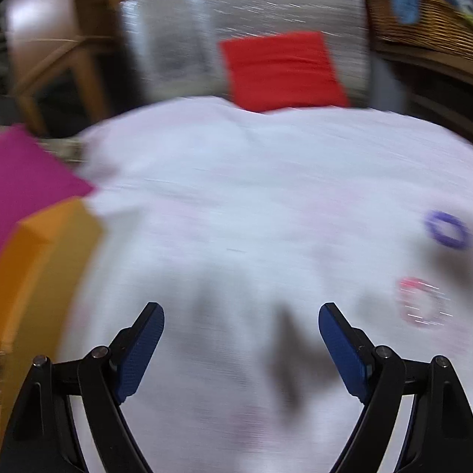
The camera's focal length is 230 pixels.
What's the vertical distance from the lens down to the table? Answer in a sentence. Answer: The lens's height over the table is 6.3 in.
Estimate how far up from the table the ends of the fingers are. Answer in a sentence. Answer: To bring its tips level with the table, the hand must descend 1.6 in.
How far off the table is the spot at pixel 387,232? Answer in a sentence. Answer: Relative to the table, the height of the spot at pixel 387,232 is 0.0 in.
